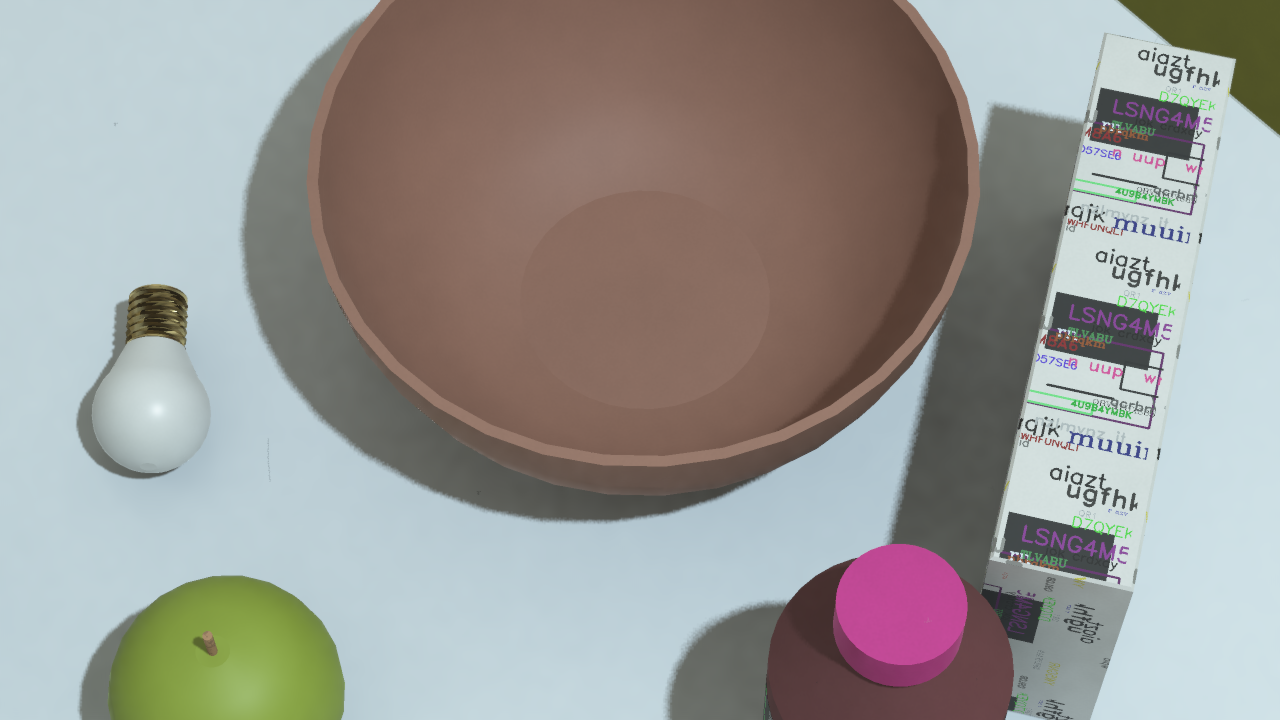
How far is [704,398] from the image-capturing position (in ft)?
2.79

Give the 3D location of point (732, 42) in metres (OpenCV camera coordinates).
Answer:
(0.027, -0.091, 0.871)

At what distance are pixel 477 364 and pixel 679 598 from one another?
8.7 centimetres

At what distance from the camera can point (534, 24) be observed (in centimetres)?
86.6

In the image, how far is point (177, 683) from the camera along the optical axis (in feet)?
2.48

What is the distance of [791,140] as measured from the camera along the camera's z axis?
0.87 meters

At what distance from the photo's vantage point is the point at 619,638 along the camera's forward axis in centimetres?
82.0

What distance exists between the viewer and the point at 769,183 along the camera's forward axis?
876 millimetres

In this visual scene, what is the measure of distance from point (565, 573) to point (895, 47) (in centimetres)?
17.1

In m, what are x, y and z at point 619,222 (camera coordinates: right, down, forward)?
(-0.006, -0.040, 0.876)

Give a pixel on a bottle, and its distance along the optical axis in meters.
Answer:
(889, 644), 0.686 meters

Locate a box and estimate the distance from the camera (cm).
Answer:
[1104, 370], 75.3 cm

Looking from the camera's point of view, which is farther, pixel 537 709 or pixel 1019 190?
pixel 1019 190

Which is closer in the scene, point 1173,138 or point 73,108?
point 1173,138

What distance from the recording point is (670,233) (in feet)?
2.87

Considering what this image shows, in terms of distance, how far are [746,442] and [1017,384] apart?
123 millimetres

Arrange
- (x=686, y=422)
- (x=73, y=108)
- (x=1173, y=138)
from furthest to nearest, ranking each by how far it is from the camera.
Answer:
(x=73, y=108) > (x=686, y=422) > (x=1173, y=138)

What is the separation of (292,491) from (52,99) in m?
0.15

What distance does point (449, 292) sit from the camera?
855 mm
